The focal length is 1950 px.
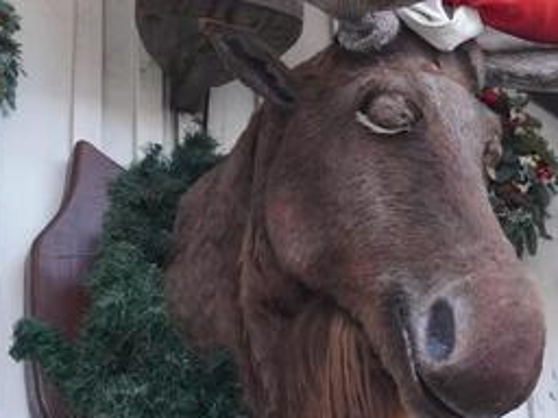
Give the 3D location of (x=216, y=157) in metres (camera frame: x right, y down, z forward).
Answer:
(-0.11, -0.09, 3.32)

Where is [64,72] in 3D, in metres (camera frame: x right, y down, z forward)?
(-0.38, -0.24, 3.44)

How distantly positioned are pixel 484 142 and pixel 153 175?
0.64m

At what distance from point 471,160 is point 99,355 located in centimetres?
65

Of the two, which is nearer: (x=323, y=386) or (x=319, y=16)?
(x=323, y=386)

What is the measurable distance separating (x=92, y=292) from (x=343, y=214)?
0.49 meters

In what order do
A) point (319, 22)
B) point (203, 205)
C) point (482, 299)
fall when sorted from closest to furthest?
point (482, 299) → point (203, 205) → point (319, 22)

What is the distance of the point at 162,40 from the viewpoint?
11.1ft

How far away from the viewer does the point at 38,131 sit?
11.0 ft

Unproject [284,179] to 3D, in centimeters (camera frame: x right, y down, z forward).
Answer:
(1, -4, 288)

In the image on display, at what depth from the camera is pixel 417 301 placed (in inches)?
104

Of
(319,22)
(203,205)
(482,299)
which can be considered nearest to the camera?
(482,299)

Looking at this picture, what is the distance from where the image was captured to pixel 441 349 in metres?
2.59

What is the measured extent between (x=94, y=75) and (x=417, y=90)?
0.81 m

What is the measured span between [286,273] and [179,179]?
1.58 feet

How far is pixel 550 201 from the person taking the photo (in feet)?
12.0

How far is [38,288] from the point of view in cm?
313

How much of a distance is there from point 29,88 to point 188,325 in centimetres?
60

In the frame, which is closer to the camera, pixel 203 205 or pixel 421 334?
pixel 421 334

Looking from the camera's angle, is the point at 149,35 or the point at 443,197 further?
the point at 149,35

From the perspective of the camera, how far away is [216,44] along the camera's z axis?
9.67ft

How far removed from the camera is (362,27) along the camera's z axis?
9.51 feet

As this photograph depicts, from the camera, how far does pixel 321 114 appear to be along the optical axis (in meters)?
2.90
